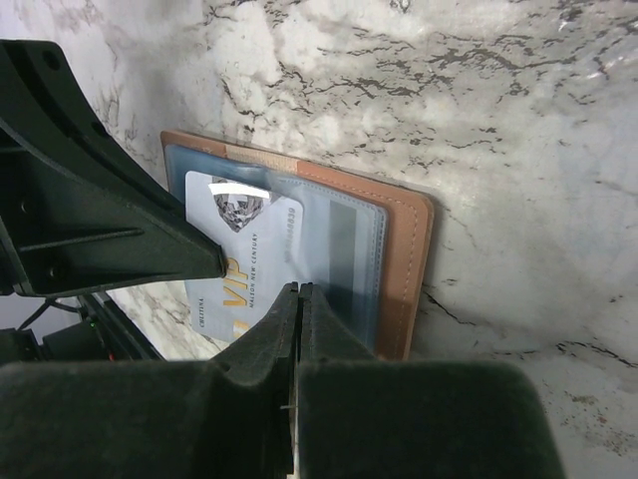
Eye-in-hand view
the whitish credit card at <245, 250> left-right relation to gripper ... Left.
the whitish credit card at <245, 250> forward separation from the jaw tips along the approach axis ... 0.9 in.
